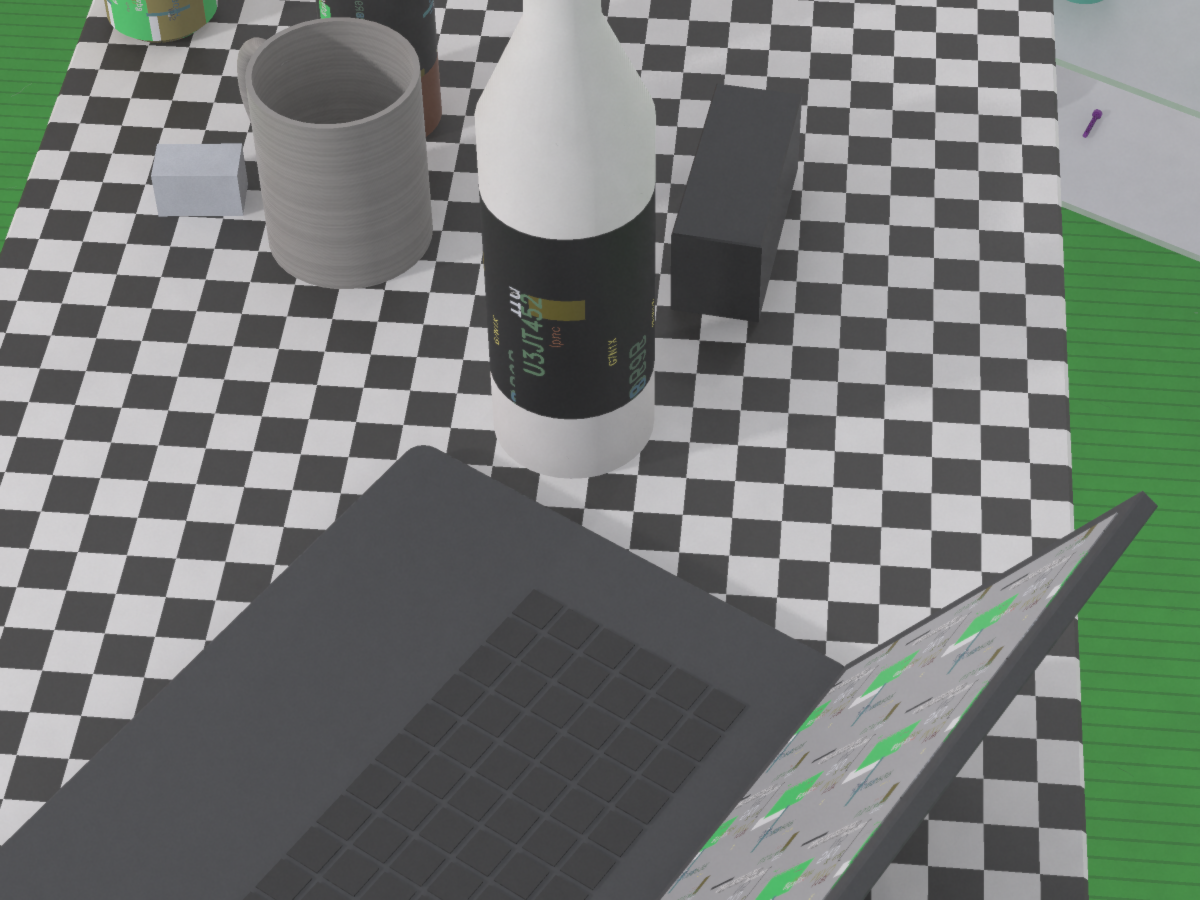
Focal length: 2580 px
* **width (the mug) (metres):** 0.08
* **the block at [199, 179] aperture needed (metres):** 0.05
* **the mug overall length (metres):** 0.13
